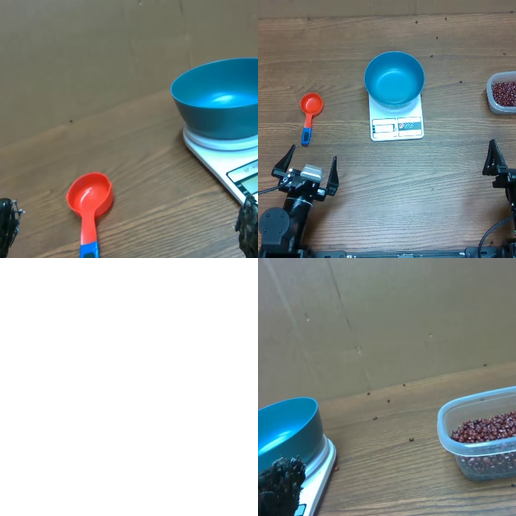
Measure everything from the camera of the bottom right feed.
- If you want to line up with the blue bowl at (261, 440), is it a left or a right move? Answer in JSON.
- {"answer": "left"}
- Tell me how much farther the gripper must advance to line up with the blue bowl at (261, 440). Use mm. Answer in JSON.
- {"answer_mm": 260}
